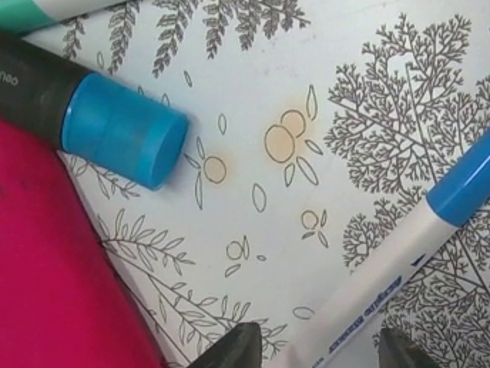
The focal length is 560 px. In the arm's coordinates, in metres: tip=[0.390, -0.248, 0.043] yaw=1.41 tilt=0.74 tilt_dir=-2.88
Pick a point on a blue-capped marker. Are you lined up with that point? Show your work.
Blue-capped marker: at (483, 170)
Where the gripper would land if it went straight down: (345, 315)
Error right in the image ≈ 0.038 m
Error up in the image ≈ 0.044 m
Image right, in the arm's axes = (cos(yaw), sin(yaw)) = (cos(1.41), sin(1.41)) = (0.160, 0.987)
Image up, in the arm's axes = (-sin(yaw), cos(yaw)) = (-0.987, 0.160)
Move = error right × image right + error up × image up = 0.038 × (0.160, 0.987) + 0.044 × (-0.987, 0.160) = (-0.037, 0.045) m
Target = tip + move = (0.390, -0.248) + (-0.037, 0.045) = (0.353, -0.203) m
Distance to move = √((-0.037)² + 0.045²) = 0.058 m
Lined up (within 0.02 m)? 0.058 ≥ 0.02, so no
